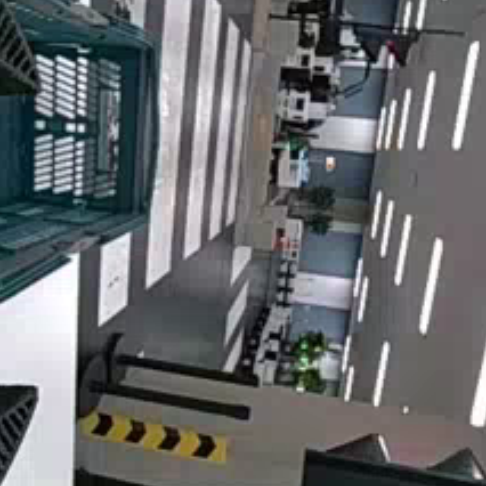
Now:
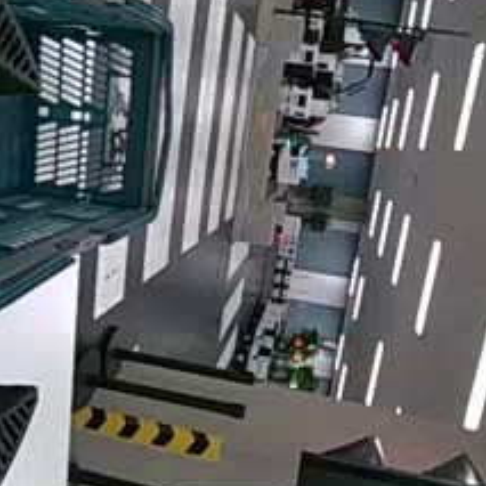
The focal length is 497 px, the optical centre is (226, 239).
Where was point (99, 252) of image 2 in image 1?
[101, 260]
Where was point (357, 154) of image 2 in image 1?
[357, 155]
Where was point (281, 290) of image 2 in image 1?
[286, 294]
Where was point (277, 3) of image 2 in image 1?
[271, 9]
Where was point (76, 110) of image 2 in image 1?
[70, 122]
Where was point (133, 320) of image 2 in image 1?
[137, 327]
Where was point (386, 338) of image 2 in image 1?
[392, 339]
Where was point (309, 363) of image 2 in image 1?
[315, 366]
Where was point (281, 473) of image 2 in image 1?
[287, 473]
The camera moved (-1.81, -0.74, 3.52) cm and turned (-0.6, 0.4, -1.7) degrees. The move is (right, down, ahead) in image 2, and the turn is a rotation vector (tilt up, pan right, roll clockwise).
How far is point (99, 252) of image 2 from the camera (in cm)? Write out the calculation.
In image 1: (101, 260)
Lens distortion: small
With the camera's turn undone = (101, 260) rotated by (0.6, -0.4, 1.7) degrees = (97, 251)
Shift in x = 97 - 99 = -2 px, too small to triangulate
Depth by eye ~ 263.1 cm
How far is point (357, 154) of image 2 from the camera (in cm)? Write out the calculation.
In image 1: (357, 155)
Lens distortion: small
With the camera's turn undone = (357, 155) rotated by (0.6, -0.4, 1.7) degrees = (356, 154)
Shift in x = 356 - 357 = -1 px, too small to triangulate
Depth by eye ~ 1235.3 cm
